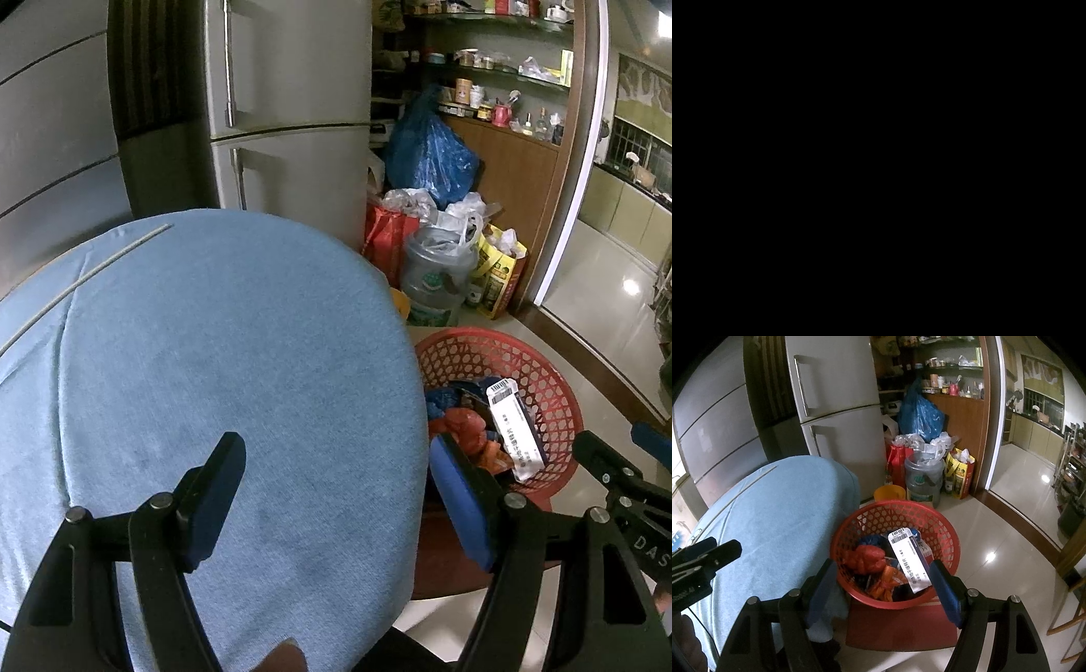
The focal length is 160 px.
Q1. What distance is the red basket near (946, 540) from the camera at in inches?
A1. Around 12.0 inches.

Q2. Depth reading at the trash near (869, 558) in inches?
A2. Around 11.3 inches.

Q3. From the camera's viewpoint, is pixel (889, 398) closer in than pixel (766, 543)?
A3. No.

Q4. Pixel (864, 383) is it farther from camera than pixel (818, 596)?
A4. Yes.

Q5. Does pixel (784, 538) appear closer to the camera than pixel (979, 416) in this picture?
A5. Yes.

